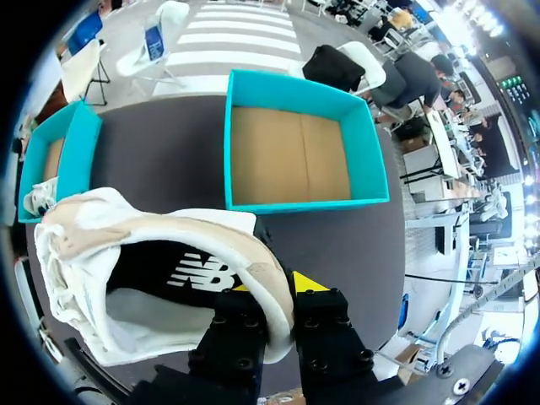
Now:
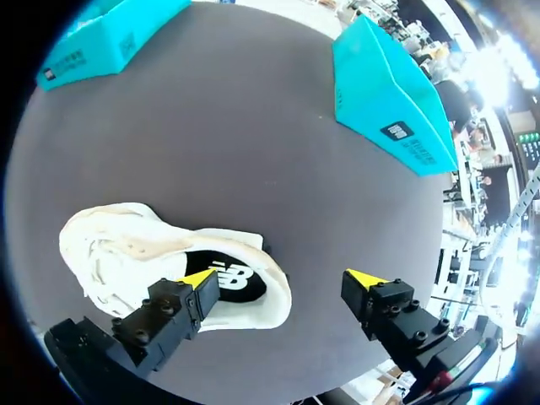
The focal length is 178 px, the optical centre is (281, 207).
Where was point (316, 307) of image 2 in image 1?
hidden
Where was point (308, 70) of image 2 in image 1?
[196, 172]
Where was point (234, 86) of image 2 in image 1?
hidden
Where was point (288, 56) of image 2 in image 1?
[177, 166]
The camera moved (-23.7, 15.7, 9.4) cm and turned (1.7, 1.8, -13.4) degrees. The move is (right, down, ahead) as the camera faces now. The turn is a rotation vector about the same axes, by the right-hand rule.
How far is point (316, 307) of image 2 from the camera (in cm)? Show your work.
Same point in image 1: hidden, so can't triangulate
Estimated depth ≈ 26.1 cm
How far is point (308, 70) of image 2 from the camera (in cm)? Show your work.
Same point in image 1: (196, 172)
Lens distortion: too large to triangulate
Estimated depth ≈ 27.3 cm
